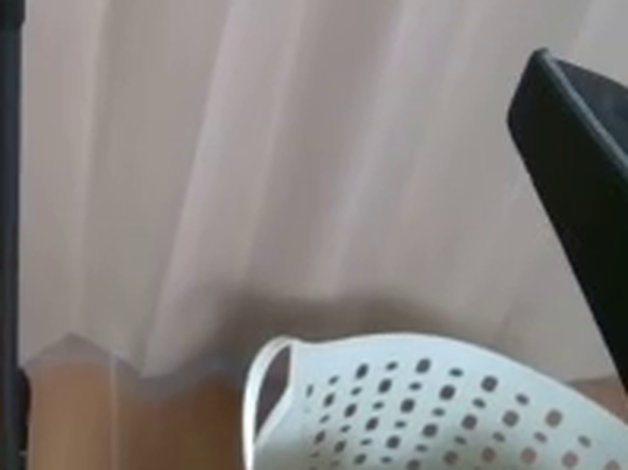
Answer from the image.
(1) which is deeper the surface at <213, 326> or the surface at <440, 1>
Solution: The surface at <213, 326>.
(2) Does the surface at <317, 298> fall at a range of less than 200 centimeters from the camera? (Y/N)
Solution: Y.
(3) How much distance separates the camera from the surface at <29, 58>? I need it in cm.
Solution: 98 centimeters or so.
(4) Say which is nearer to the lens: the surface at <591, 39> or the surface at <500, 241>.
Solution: That's the surface at <591, 39>.
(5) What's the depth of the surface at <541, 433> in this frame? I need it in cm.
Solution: Depth: 119 centimeters.
